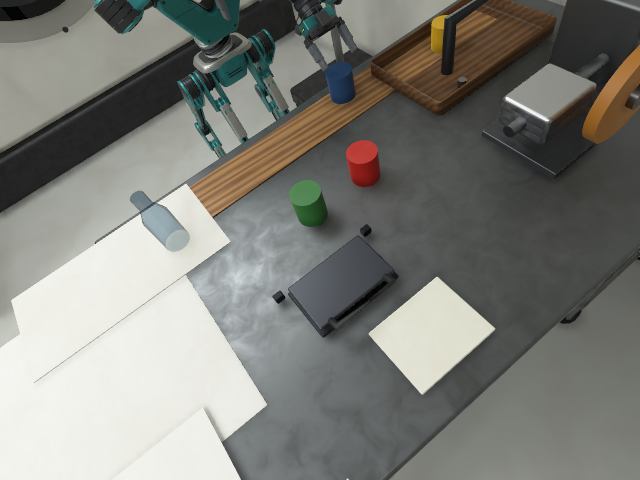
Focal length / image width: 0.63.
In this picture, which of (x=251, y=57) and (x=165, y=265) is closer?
(x=165, y=265)

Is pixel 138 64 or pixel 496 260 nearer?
pixel 496 260

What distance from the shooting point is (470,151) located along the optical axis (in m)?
1.074

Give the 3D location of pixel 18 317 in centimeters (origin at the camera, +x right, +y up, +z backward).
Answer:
(-78.9, -20.3, -107.4)

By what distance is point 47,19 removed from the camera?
6.764 ft

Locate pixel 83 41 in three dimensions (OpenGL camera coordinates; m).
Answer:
(-1.276, 1.071, -2.215)

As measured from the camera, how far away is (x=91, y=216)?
7.628ft

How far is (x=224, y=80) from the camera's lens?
4.990 ft

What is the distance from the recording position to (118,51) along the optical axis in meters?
2.346

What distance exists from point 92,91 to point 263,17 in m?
1.169

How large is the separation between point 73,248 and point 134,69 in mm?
1117

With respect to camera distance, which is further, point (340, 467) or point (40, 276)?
point (40, 276)

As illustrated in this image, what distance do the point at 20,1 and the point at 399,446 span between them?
8.089 feet

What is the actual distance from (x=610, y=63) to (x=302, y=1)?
0.785 metres

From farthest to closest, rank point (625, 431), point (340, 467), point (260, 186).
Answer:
1. point (625, 431)
2. point (260, 186)
3. point (340, 467)

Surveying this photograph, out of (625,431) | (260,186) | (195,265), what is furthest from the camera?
(625,431)

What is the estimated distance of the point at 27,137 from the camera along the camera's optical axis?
237.5 centimetres

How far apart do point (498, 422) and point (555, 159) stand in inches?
35.75

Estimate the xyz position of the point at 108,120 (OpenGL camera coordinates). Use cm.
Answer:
(-130.0, 73.4, -252.2)

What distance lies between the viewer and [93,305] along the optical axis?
1.046 metres

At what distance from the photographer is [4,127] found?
2.245 meters

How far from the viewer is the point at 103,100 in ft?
8.008

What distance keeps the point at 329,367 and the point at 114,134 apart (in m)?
2.381
